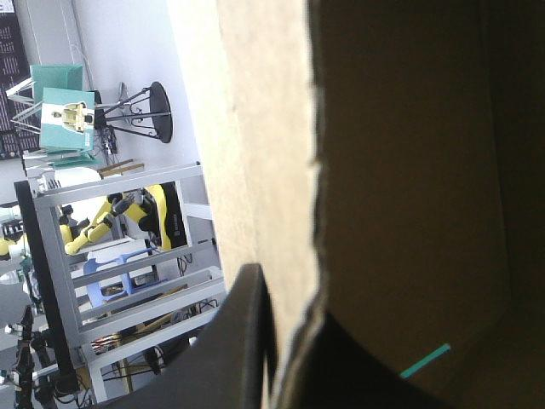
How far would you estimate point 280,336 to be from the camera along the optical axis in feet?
0.311

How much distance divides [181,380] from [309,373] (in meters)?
0.020

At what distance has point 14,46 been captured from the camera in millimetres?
3894

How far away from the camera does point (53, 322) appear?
1507 mm

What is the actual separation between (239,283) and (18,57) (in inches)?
181.01

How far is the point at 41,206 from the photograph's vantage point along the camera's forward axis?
155.9cm

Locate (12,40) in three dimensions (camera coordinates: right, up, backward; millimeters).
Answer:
(-2342, 1308, -3886)

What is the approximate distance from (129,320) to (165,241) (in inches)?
48.94

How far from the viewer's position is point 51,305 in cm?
151.1

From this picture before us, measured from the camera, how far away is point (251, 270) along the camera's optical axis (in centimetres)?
10.9

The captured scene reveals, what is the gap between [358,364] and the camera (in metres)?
0.070

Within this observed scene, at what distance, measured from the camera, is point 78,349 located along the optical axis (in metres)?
1.574

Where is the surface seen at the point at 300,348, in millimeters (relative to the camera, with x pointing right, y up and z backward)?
(6, -29, -75)

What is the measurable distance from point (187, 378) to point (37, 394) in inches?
67.25

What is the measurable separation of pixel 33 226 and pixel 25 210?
2.36 inches

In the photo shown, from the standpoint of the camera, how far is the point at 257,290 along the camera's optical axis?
9.8 cm

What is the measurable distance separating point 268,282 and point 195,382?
1.45 inches

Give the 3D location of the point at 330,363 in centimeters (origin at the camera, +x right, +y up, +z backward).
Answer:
(1.0, -3.0, -7.0)
